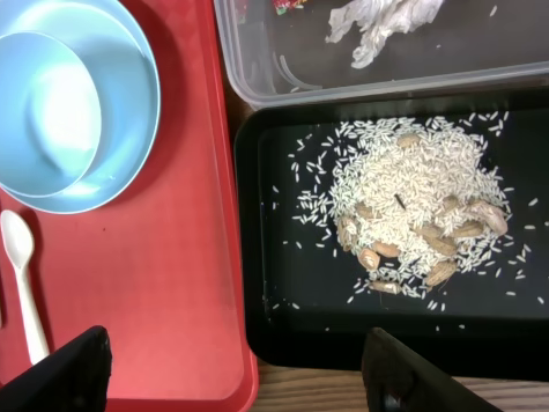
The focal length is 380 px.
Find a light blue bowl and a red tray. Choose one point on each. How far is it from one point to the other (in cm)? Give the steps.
Light blue bowl: pixel (29, 98), depth ~ 32.1 cm
Red tray: pixel (138, 273), depth ~ 33.1 cm
Offset in the image plane ~ 17.7 cm
Depth offset = 33.1 - 32.1 = 1.0 cm
Total distance = sqrt(offset in the image plane**2 + depth offset**2) = sqrt(17.7**2 + 1.0**2) = 17.7 cm
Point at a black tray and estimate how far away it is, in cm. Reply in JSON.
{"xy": [525, 339], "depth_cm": 27.1}
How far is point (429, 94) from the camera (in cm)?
24.3
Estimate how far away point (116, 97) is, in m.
0.283
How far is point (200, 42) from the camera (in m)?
0.287
